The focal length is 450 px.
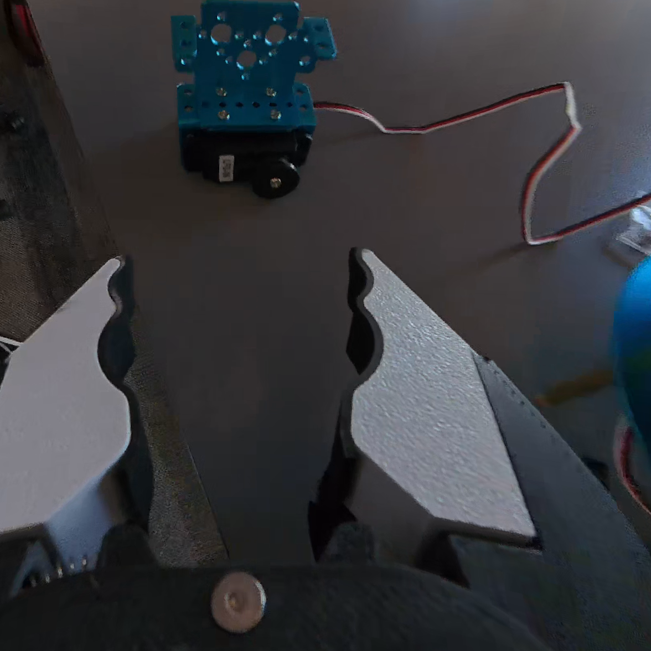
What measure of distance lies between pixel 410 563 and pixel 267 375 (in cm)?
9.6

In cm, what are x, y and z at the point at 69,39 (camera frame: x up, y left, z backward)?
(15.5, 13.8, -20.8)

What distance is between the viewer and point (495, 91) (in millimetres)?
260

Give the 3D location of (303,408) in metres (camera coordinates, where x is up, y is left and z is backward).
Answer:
(-0.028, 0.010, -0.159)

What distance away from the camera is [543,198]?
231mm

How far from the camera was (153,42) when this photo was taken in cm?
22.0

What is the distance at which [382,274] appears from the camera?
0.121 m

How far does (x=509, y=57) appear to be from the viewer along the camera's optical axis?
10.88 inches

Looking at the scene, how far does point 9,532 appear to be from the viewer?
0.185 feet

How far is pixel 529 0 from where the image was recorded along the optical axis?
12.19 inches

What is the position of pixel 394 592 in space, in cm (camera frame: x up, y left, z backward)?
(-3.0, -0.7, -5.6)

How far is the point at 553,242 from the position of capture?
0.219 metres

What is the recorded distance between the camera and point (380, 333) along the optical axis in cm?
10.1
